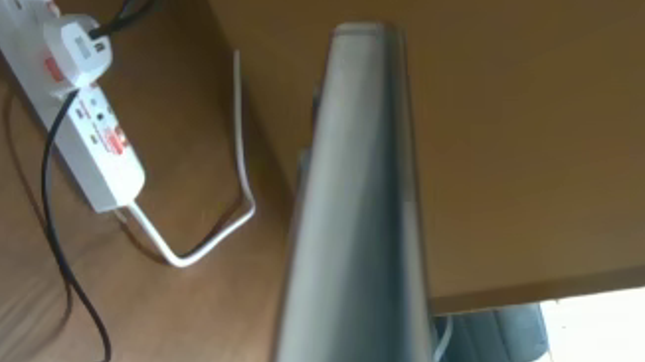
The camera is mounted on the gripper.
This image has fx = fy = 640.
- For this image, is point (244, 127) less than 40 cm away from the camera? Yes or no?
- no
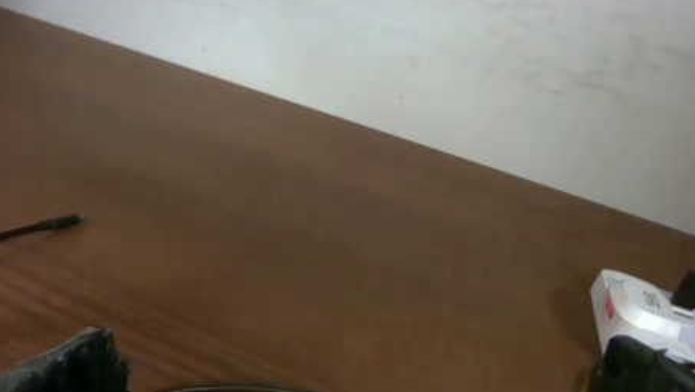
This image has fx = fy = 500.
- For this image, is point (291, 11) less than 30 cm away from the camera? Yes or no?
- no
